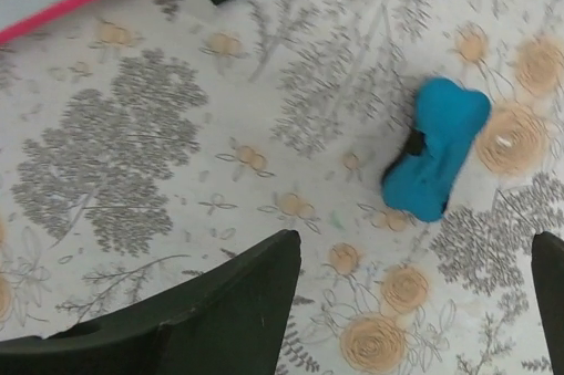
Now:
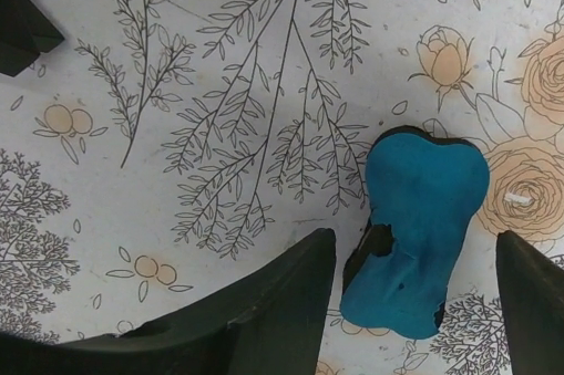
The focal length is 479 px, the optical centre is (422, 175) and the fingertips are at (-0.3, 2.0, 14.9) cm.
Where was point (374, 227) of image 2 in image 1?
[415, 133]
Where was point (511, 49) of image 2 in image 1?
[512, 44]
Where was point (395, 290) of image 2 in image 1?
[419, 182]
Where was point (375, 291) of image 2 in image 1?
[407, 180]
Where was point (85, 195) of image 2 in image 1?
[220, 97]
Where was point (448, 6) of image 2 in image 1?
[478, 12]
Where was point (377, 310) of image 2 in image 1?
[405, 194]
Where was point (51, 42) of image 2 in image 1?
out of view
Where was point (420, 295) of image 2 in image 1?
[435, 188]
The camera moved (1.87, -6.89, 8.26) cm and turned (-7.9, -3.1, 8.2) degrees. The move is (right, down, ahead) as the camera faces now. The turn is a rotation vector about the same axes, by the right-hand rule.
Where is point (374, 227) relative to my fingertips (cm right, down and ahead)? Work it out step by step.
In image 1: (415, 133)
Lens distortion: small
Without the rotation = (415, 133) rotated by (7.9, 3.1, -8.2) degrees = (430, 65)
Disparity in y = 65 - 227 = -162 px
Pixels from centre = 65 - 175 = -110 px
Depth = (focal length · move down - pixels from centre · move ahead) / disparity = (479 · (-6.89) - (-110) · 8.26) / (-162) = (-3300.31 - (-908.6)) / (-162) = -2391.71 / (-162) = 14.8 cm
Right of the camera = (x - centre x) · depth / focal length = (374 - 422) · 14.8 / 479 = -1.5 cm
Down from the camera = (y - centre y) · depth / focal length = (227 - 175) · 14.8 / 479 = 1.6 cm
From the fingertips = (right, down, depth) - fingertips = (-1.5, 1.6, 14.8) - (-0.3, 2.0, 14.9) = (-1.2, -0.4, -0.1) cm
Would closing now pinch that exact spot? yes
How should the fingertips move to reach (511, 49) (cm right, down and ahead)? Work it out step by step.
In image 1: (512, 44)
Lens distortion: small
Without the rotation = (512, 44) rotated by (7.9, 3.1, -8.2) degrees = (519, -46)
Disparity in y = -46 - 49 = -95 px
Pixels from centre = -46 - 175 = -221 px
Depth = (focal length · move down - pixels from centre · move ahead) / disparity = (479 · (-6.89) - (-221) · 8.26) / (-95) = (-3300.31 - (-1825.46)) / (-95) = -1474.85 / (-95) = 15.5 cm
Right of the camera = (x - centre x) · depth / focal length = (511 - 422) · 15.5 / 479 = 2.9 cm
Down from the camera = (y - centre y) · depth / focal length = (49 - 175) · 15.5 / 479 = -4.1 cm
From the fingertips = (right, down, depth) - fingertips = (2.9, -4.1, 15.5) - (-0.3, 2.0, 14.9) = (3.2, -6.1, 0.6) cm
Would closing now pinch that exact spot? no
